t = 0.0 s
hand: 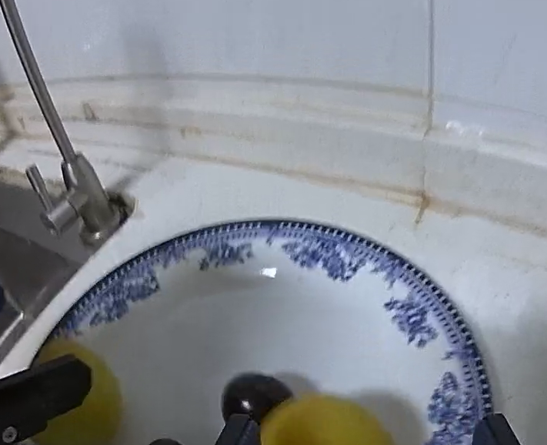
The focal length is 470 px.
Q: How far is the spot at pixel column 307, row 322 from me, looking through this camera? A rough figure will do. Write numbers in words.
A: Twenty-two centimetres
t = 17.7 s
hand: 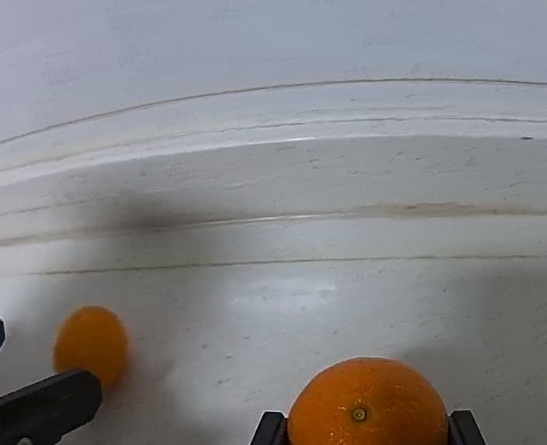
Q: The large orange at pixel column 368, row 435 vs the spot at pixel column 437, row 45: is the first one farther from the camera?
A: No
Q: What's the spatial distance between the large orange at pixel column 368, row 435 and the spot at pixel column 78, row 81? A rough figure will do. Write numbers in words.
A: Twenty centimetres
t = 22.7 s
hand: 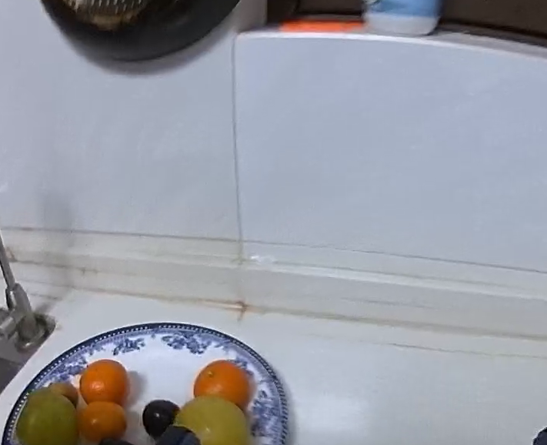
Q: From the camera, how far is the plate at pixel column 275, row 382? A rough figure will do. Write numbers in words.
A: Thirty-four centimetres
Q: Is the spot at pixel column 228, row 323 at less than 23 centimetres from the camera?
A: No
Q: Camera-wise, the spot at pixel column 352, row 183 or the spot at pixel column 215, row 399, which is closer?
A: The spot at pixel column 215, row 399
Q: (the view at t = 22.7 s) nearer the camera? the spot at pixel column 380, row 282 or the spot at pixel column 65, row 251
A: The spot at pixel column 380, row 282
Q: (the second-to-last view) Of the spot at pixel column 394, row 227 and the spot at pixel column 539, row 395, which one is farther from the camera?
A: The spot at pixel column 394, row 227
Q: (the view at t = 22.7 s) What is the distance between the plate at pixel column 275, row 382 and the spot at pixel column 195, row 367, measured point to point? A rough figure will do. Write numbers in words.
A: Seven centimetres
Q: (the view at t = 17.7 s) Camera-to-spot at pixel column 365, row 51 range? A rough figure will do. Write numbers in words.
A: Nineteen centimetres
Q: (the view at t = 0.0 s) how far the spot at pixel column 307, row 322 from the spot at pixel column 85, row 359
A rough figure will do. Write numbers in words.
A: Ten centimetres
